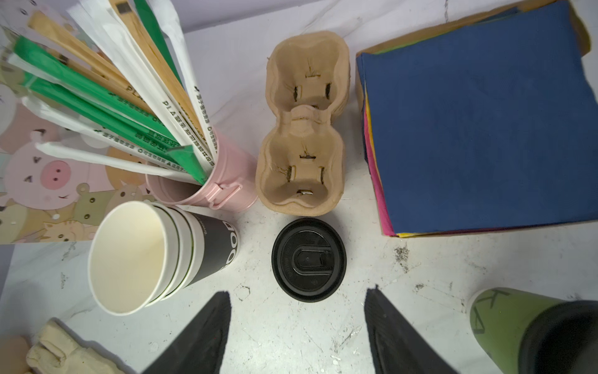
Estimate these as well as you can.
Between the bench at (420, 275) and the point at (199, 99), the one that lies farther from the camera is the bench at (420, 275).
Measured point to point, the bench at (420, 275) and the lidded green cup at (505, 326) are 0.083 metres apart.
The lidded green cup at (505, 326) lies at roughly 0.164 metres from the camera.
Of the point at (119, 62) and the pulp carrier at (304, 129), nearest the camera position is the point at (119, 62).
Relative to the camera, the point at (358, 156) sits at a depth of 0.291 metres.
The point at (430, 119) is at a depth of 0.224 metres.
The point at (267, 300) appears at a camera distance of 0.284 metres.
Along the camera's viewing axis, the point at (171, 198) is 0.238 metres out.
